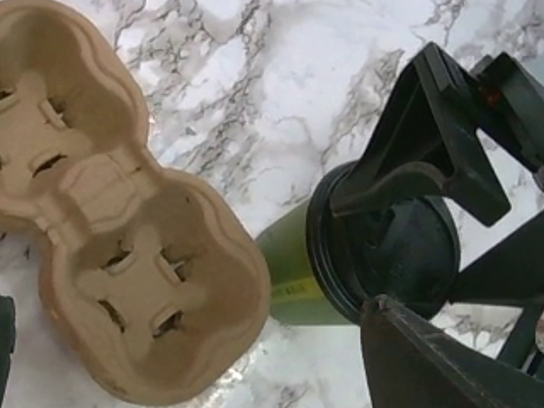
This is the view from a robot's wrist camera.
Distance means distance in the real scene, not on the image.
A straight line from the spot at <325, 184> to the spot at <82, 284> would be 13.8 centimeters long.
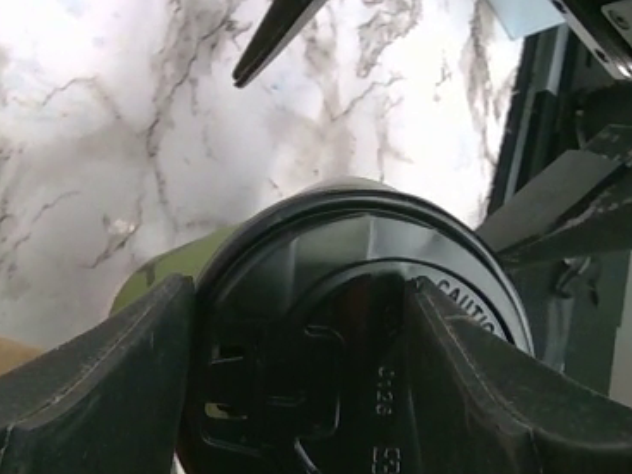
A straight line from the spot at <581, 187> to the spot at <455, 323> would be 9.7 centimeters long.
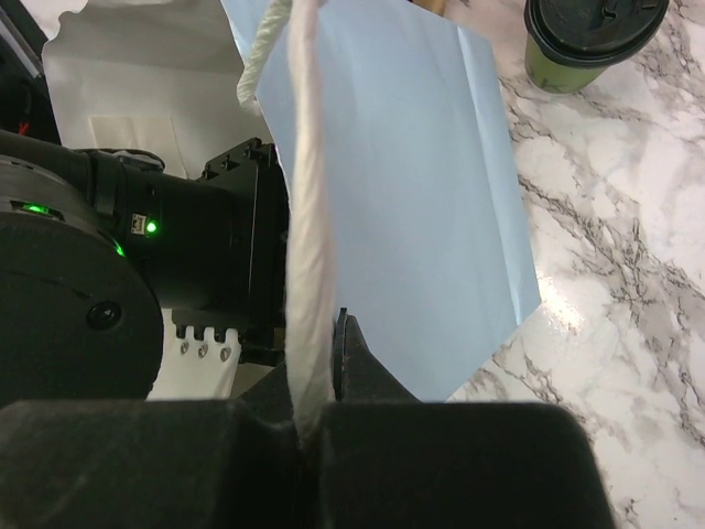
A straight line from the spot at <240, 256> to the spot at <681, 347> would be 40.8 centimeters long.
